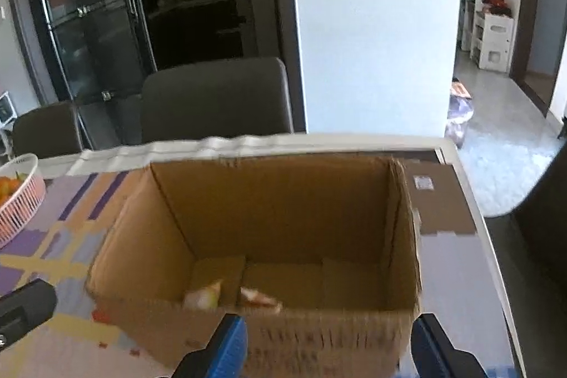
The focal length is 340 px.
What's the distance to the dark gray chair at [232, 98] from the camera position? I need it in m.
0.682 m
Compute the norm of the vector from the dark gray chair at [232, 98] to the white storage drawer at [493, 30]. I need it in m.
3.107 m
